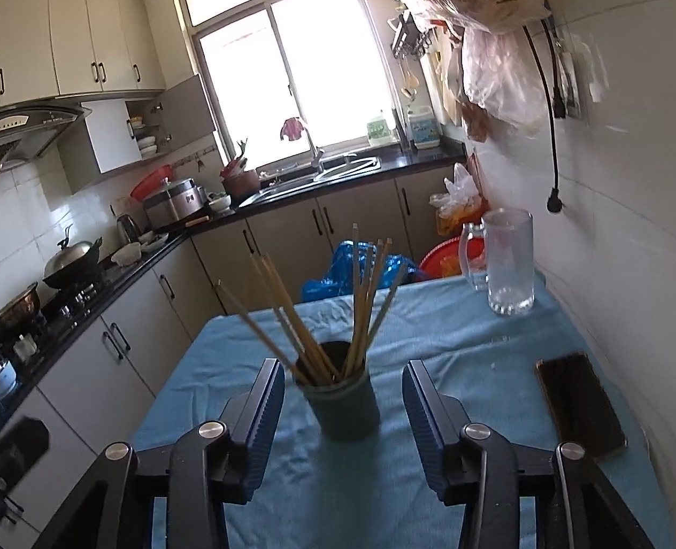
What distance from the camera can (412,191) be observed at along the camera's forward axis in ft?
4.63

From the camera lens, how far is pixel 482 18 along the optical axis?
1.244 ft

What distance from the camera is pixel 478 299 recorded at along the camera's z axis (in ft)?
1.73

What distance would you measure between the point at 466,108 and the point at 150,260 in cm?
138.9

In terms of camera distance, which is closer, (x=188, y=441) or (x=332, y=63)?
(x=188, y=441)

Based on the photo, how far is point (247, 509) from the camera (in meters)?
0.29

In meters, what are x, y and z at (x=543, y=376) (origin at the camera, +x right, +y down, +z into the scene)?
(0.255, 0.125, 0.336)

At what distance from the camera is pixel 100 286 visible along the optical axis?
3.834 ft

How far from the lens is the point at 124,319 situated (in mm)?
1089

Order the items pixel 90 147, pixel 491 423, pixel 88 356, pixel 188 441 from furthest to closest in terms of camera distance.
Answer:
1. pixel 90 147
2. pixel 88 356
3. pixel 491 423
4. pixel 188 441

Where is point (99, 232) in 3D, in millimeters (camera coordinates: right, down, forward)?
(-1393, -254, 1535)

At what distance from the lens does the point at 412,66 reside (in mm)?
1492

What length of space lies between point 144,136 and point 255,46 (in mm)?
937

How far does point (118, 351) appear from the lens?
1019 millimetres

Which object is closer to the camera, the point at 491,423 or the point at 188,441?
the point at 188,441

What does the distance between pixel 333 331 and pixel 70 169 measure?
5.720 feet

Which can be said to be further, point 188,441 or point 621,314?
point 621,314

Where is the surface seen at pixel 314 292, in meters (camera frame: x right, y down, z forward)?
(-0.069, 0.051, 0.946)

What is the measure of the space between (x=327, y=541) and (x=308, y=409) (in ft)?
0.64

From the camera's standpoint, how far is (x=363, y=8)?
4.914 ft

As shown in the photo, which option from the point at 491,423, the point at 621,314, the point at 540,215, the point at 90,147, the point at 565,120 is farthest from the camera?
the point at 90,147

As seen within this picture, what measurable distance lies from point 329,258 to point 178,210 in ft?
2.74

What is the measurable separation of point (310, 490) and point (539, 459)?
316 millimetres
